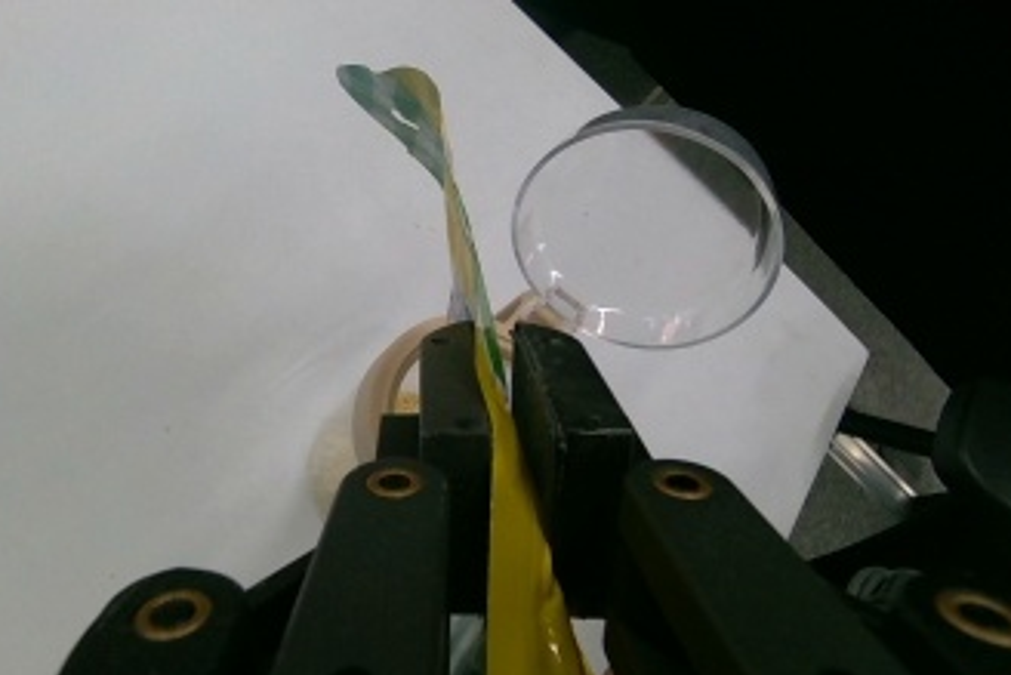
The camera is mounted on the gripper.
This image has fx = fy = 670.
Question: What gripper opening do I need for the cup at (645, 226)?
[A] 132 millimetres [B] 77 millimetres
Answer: [B]

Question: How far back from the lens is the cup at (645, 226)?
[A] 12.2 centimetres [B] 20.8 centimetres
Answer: [B]

